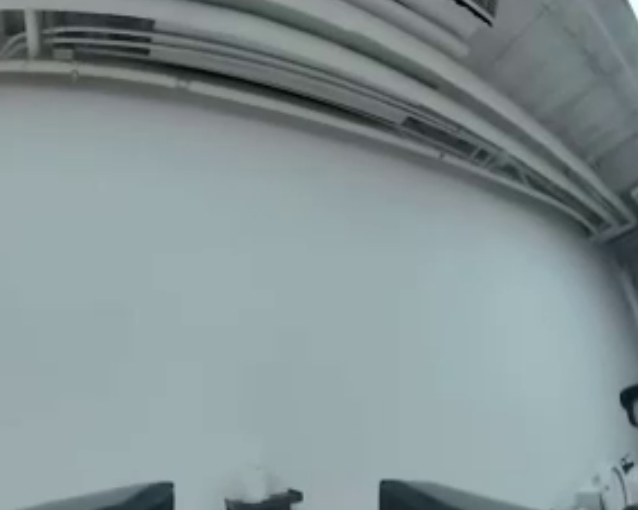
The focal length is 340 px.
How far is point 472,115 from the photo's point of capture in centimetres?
158.2

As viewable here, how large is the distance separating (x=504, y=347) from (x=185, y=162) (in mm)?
1536

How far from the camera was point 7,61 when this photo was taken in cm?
84.1

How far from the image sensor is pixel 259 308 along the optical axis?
3.084ft

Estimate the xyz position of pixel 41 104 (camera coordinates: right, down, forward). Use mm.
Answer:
(-935, -573, 932)

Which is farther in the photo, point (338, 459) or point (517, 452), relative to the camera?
point (517, 452)

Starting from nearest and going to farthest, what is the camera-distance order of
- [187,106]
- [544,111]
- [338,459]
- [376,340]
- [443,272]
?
[338,459] < [376,340] < [187,106] < [443,272] < [544,111]

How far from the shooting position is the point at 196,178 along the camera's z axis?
107.0 centimetres

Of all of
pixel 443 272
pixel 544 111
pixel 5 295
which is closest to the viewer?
pixel 5 295

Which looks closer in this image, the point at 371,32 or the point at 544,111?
the point at 371,32

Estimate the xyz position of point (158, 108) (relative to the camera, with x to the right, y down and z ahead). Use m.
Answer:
(-0.575, -0.562, 1.151)

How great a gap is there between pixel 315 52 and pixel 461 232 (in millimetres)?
1080

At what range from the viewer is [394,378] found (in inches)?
41.39

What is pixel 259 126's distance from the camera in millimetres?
1345

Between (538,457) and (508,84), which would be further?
(508,84)

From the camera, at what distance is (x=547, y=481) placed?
120.9 centimetres

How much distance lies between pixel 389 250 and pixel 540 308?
3.780 feet

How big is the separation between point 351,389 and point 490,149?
5.625ft

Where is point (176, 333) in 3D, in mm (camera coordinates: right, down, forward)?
(-362, 194, 789)

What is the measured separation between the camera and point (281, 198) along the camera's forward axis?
1.20 metres

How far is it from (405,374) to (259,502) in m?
0.65

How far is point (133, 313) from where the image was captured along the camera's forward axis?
2.496 ft

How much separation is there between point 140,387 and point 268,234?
0.61 metres
